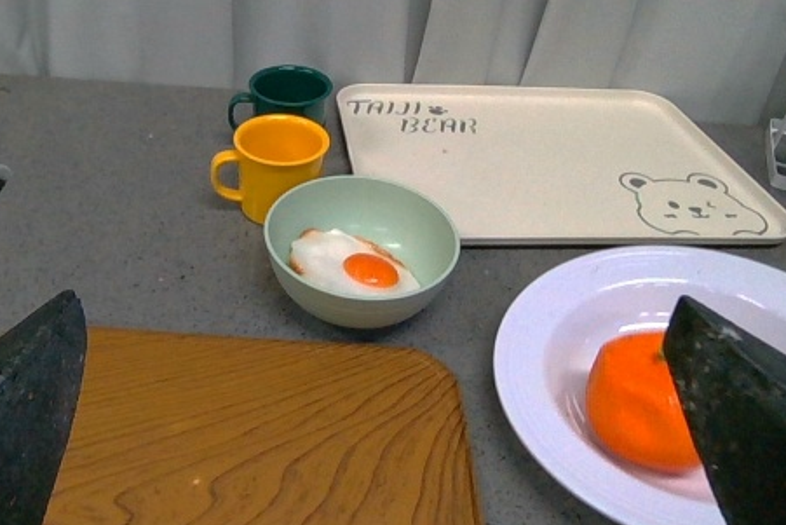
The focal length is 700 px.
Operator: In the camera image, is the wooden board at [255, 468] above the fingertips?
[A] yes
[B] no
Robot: B
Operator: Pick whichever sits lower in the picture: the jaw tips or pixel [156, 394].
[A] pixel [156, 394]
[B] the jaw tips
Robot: A
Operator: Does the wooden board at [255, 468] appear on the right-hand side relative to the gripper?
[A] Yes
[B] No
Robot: B
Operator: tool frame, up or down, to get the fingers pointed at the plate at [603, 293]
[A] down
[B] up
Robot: A
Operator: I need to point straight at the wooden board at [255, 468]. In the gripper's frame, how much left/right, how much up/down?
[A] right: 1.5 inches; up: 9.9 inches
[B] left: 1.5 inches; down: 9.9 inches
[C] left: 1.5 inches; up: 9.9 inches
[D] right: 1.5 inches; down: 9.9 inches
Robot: B
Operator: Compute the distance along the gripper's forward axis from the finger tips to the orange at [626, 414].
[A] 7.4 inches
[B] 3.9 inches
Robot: A
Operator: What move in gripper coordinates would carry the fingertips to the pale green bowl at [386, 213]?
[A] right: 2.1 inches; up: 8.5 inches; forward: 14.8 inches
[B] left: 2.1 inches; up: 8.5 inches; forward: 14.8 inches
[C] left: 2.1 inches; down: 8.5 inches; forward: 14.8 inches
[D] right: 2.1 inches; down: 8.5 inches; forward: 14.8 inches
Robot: D
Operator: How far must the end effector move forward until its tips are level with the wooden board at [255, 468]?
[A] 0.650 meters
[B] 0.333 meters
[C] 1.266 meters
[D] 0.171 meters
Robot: D
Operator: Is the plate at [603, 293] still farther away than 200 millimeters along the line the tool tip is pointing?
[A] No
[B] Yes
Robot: B
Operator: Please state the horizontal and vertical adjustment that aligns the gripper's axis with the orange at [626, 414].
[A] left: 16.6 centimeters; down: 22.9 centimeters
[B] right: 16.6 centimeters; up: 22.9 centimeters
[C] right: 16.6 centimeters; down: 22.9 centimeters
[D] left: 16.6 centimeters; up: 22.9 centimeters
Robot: C
